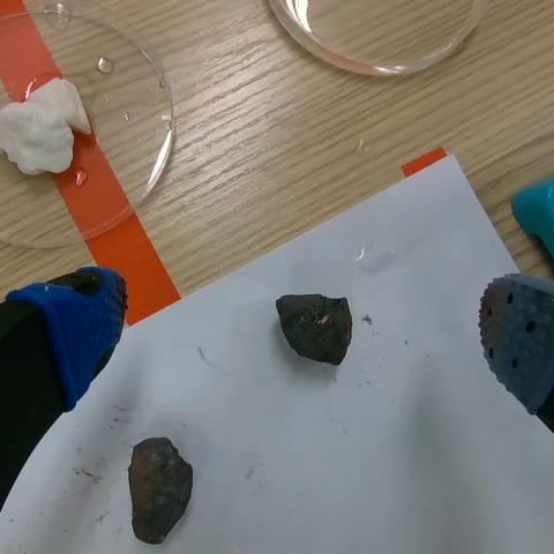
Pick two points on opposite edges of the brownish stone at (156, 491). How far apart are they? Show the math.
Actual span: about 1.9 cm
Endpoints: (129, 491), (191, 491)
Span in pixels = 191 - 129 = 62 px
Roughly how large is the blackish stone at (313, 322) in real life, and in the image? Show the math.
Actual span: about 2.1 cm
Endpoints: (313, 294), (313, 359)
Span in pixels = 359 - 294 = 65 px
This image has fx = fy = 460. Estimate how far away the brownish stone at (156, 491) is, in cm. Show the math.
Distance from the camera = focal length * actual span / span in pixels = 460 * 1.9 / 62 = 14.1 cm
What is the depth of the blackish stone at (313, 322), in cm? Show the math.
Distance from the camera = focal length * actual span / span in pixels = 460 * 2.1 / 65 = 14.9 cm
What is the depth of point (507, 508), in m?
0.158
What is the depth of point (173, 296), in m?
0.159
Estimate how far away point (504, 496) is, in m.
0.159
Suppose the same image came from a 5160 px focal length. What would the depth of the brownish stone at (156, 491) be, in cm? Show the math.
Distance from the camera = focal length * actual span / span in pixels = 5160 * 1.9 / 62 = 158.1 cm
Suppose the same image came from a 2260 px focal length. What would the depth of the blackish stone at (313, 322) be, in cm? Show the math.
Distance from the camera = focal length * actual span / span in pixels = 2260 * 2.1 / 65 = 73.0 cm
